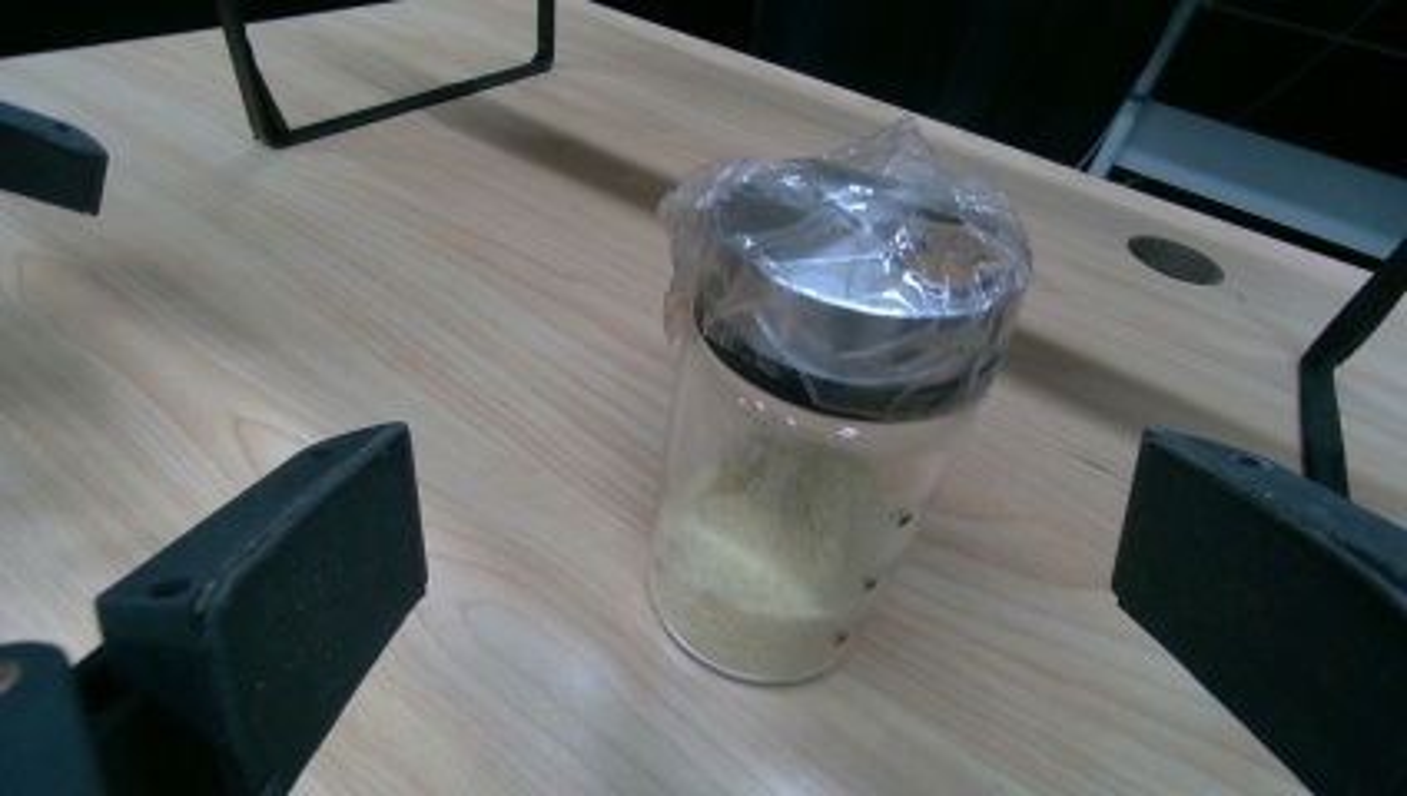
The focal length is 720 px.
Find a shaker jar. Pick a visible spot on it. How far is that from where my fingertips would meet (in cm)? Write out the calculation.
Where the fingertips would meet: pixel (759, 440), depth ≈ 11.2 cm
Shaker jar: pixel (851, 263), depth ≈ 11.1 cm
Ahead = object depth - fingertip depth = 11.1 - 11.2 = -0.1 cm
Right of the fingertips ≈ 1.4 cm
Down from the fingertips ≈ -2.7 cm
Total distance = √(ahead² + right² + down²) = √((-0.1)² + 1.4² + (-2.7)²) = 3.0 cm
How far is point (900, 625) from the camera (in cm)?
19.1
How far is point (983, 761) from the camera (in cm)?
16.6
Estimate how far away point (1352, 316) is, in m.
0.30
